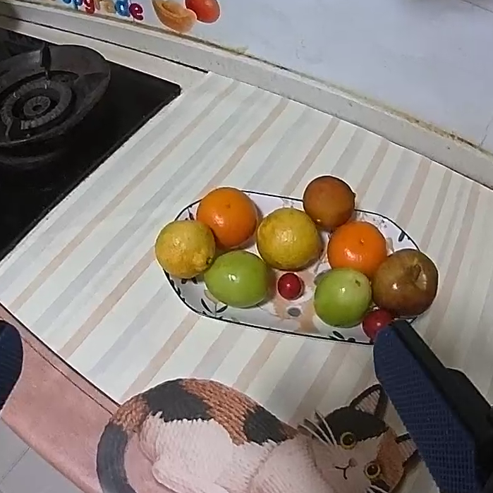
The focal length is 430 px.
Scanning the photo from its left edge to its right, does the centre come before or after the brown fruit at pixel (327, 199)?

before

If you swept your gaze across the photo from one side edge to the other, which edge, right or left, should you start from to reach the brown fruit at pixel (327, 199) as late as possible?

left

